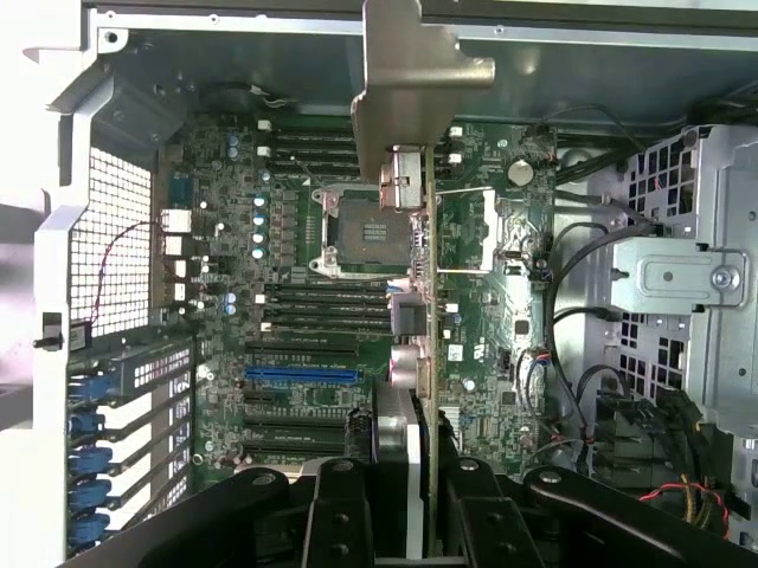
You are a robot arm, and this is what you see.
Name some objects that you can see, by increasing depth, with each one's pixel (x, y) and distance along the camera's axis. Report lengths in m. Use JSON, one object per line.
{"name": "black cable", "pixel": [638, 230], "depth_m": 0.303}
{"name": "black cable", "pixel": [588, 375], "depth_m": 0.356}
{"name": "green motherboard", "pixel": [294, 315], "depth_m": 0.373}
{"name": "black cable", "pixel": [588, 200], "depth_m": 0.382}
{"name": "black cable", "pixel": [601, 312], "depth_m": 0.382}

